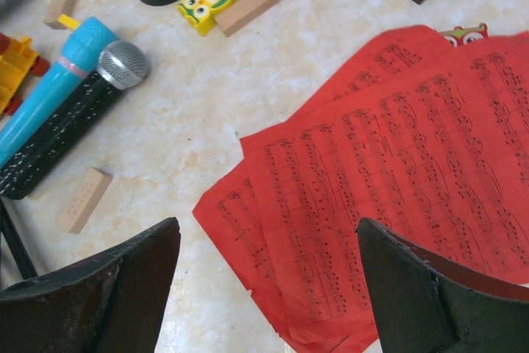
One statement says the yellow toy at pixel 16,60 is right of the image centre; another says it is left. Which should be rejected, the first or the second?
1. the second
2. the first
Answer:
2
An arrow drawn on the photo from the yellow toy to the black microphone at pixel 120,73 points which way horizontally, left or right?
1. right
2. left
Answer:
1
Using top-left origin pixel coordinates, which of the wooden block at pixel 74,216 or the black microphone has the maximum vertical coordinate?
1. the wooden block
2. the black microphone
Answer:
1
